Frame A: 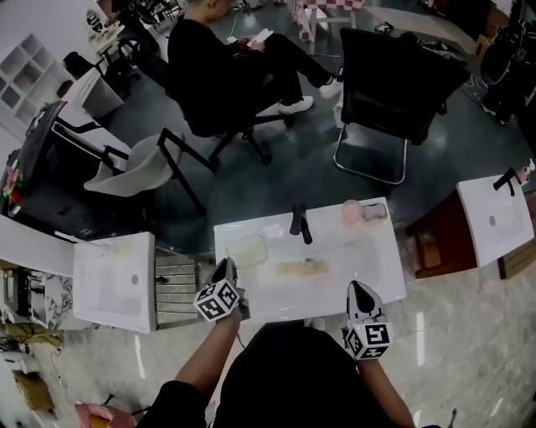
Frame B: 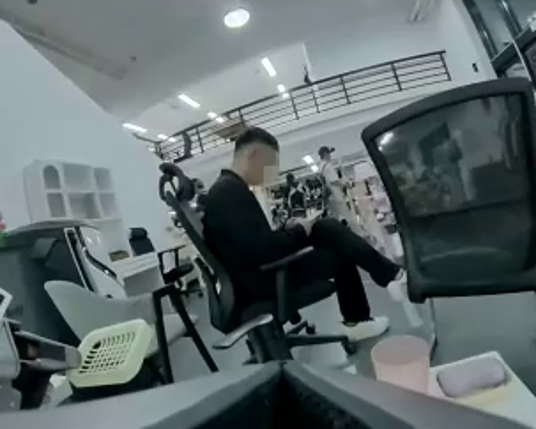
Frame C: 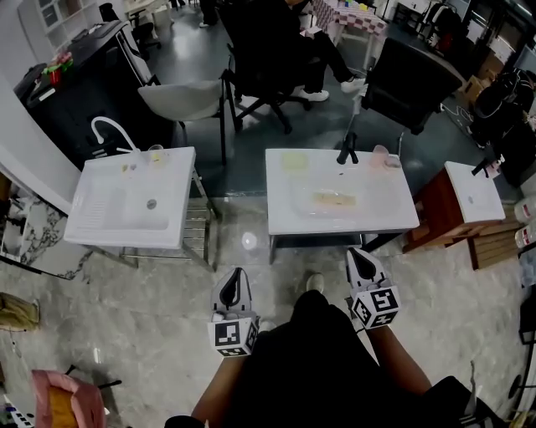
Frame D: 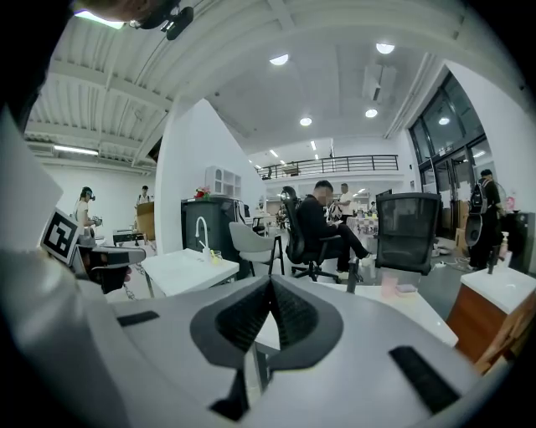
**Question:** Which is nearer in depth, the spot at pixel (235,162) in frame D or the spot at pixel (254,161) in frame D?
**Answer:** Of the spot at pixel (235,162) in frame D and the spot at pixel (254,161) in frame D, the lower depth value goes to the spot at pixel (235,162) in frame D.

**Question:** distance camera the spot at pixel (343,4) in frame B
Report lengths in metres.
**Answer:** From the lens, the spot at pixel (343,4) in frame B is about 5.20 metres away.

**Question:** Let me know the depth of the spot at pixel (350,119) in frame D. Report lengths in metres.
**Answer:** From the lens, the spot at pixel (350,119) in frame D is about 4.49 metres away.

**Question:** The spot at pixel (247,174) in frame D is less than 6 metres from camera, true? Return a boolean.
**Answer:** True

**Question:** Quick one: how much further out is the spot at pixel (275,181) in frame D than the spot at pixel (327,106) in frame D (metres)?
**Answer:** Depth-wise, the spot at pixel (275,181) in frame D exceeds the spot at pixel (327,106) in frame D by 2.54 metres.

